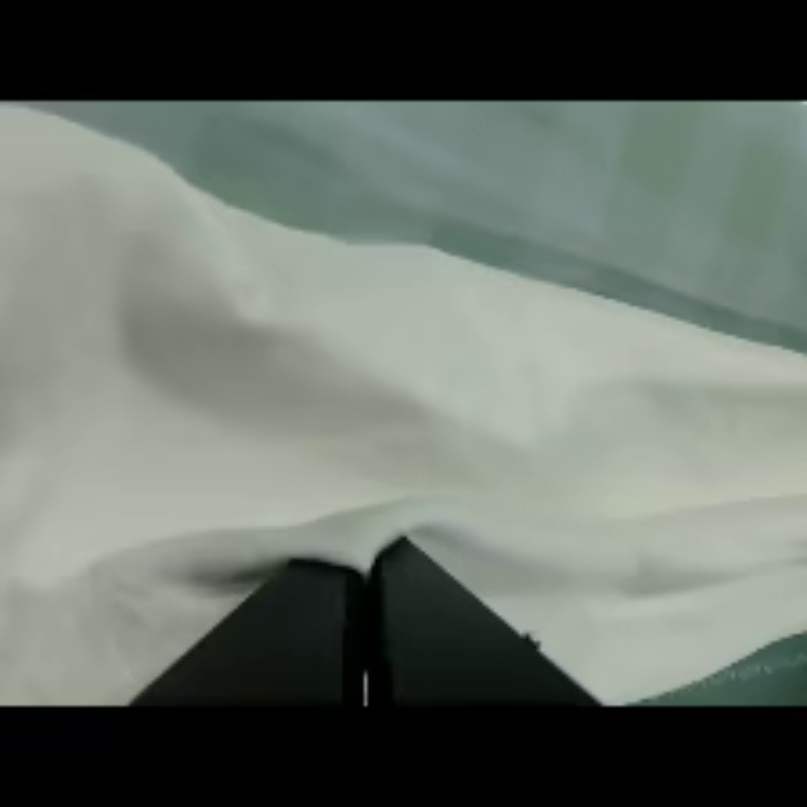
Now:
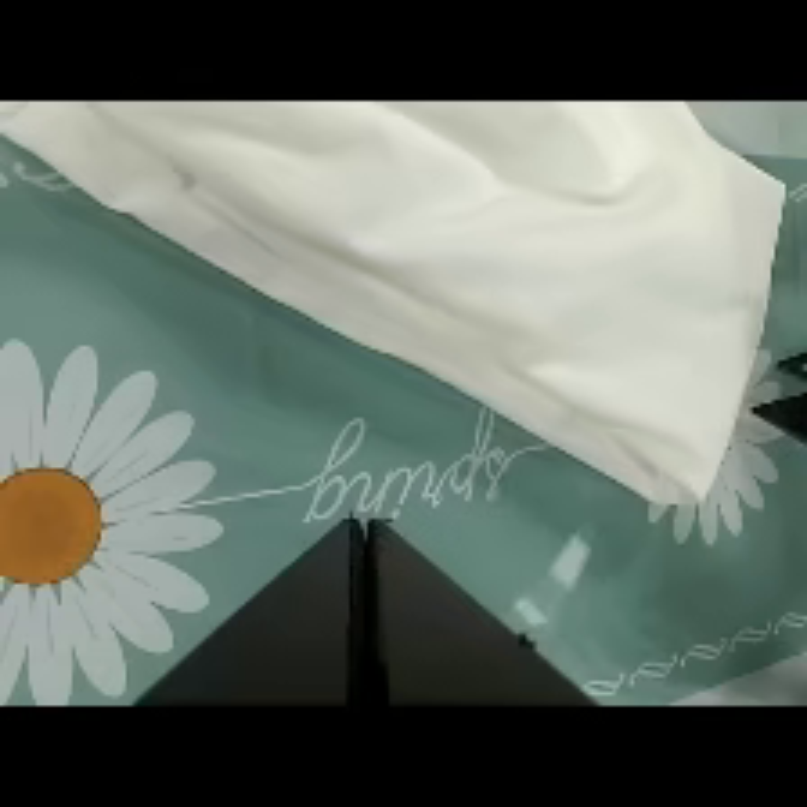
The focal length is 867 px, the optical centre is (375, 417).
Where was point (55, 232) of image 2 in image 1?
out of view
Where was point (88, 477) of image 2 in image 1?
out of view
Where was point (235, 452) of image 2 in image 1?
out of view
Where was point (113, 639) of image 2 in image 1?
out of view
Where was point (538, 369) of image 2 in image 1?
out of view
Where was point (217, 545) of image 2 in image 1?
out of view
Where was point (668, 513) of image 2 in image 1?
out of view
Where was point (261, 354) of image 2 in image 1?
out of view
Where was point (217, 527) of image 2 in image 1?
out of view
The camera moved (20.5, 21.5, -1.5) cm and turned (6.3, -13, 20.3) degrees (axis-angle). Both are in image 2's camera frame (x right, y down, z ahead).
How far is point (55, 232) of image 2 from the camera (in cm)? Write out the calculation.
In image 1: out of view, so can't triangulate
Depth by eye ~ 28.6 cm
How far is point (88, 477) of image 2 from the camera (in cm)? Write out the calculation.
In image 1: out of view, so can't triangulate
Depth by eye ~ 28.9 cm
